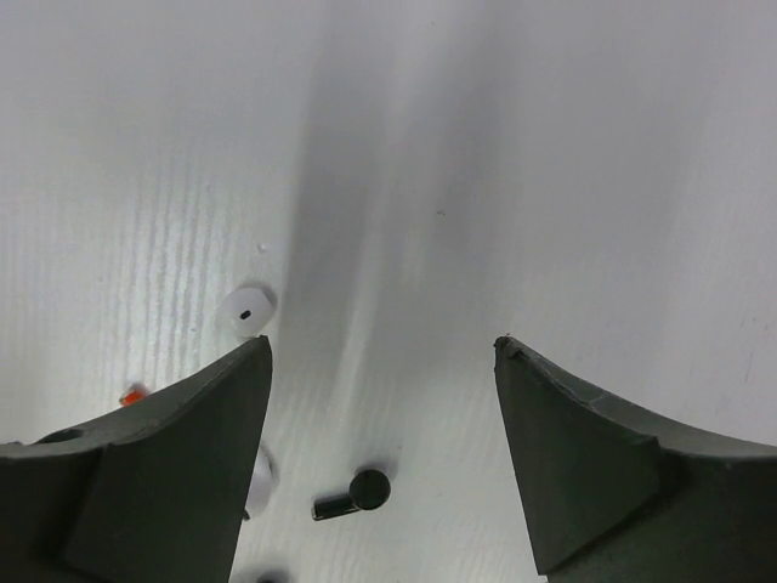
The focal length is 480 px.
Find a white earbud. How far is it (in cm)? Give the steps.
Pixel: (247, 310)
Edge pixels: (231, 329), (262, 290)
Apparent span = √((262 - 231)² + (329 - 290)²) = 50 px
Real span ≈ 1.7 cm
Distance from the camera = focal length × real span / apparent span = 480 × 1.7 / 50 = 16.3 cm
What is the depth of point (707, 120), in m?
0.165
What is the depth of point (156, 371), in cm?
16.3
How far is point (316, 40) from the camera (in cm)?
14.6
